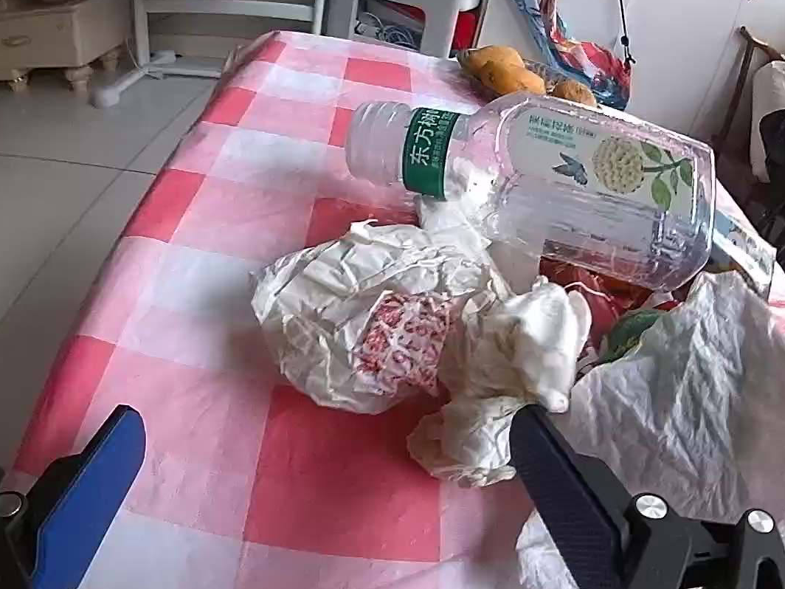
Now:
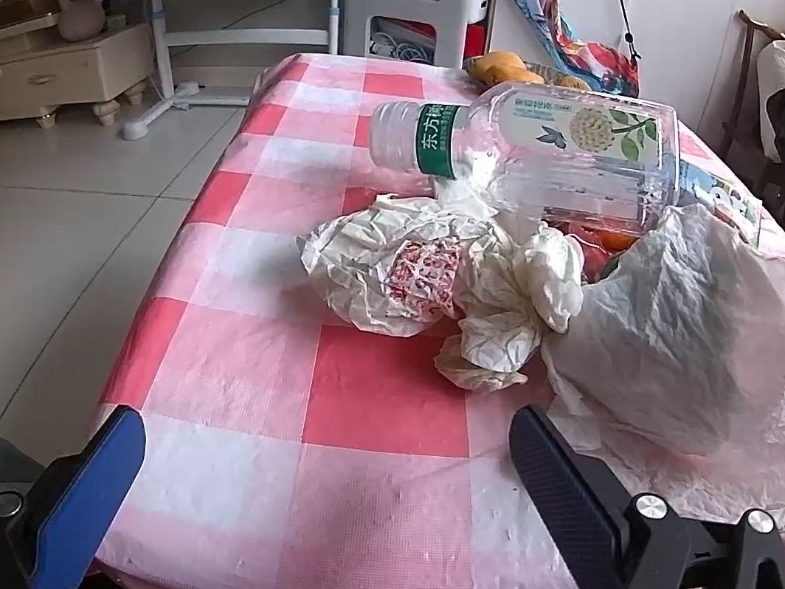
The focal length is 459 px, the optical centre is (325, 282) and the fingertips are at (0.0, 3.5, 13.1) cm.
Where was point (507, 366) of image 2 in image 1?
[494, 461]
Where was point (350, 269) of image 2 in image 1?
[311, 327]
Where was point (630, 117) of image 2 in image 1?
[663, 154]
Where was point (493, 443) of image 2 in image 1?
[469, 543]
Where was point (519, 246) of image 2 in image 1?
[518, 299]
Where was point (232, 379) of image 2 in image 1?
[163, 450]
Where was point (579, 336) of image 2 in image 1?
[587, 428]
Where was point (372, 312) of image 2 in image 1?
[336, 387]
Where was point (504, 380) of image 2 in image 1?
[488, 475]
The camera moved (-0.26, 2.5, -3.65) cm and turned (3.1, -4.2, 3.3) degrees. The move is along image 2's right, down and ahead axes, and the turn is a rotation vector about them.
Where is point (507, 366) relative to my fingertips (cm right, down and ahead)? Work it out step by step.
Same point in image 1: (494, 461)
Lens distortion: too large to triangulate
Depth by eye ≈ 14.7 cm
Right of the camera ≈ 6.3 cm
Down from the camera ≈ 2.9 cm
From the fingertips = (right, down, depth) − fingertips = (6.3, 2.9, 14.7) − (0.0, 3.5, 13.1) = (6.3, -0.6, 1.6) cm
Between the fingers? no
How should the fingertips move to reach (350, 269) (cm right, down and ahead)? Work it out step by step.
Same point in image 1: (311, 327)
Lens distortion: small
Corrected for the turn = (311, 327) rotated by (-3.1, 4.2, -3.3) degrees = (348, 352)
Parallax in y = 352 − 269 = 83 px
Pixels from centre = 352 − 282 = 70 px
Depth = (focal length × move down − pixels from centre × move ahead) / parallax = (459 × 2.5 − 70 × (-3.65)) / 83 = (1147.5 − (-255.5)) / 83 = 1403 / 83 = 16.9 cm
Right of the camera = (x − centre x) × depth / focal length = (350 − 325) × 16.9 / 459 = 0.9 cm
Down from the camera = (y − centre y) × depth / focal length = (269 − 282) × 16.9 / 459 = -0.5 cm
From the fingertips = (right, down, depth) − fingertips = (0.9, -0.5, 16.9) − (0.0, 3.5, 13.1) = (0.9, -4.0, 3.8) cm
Between the fingers? no
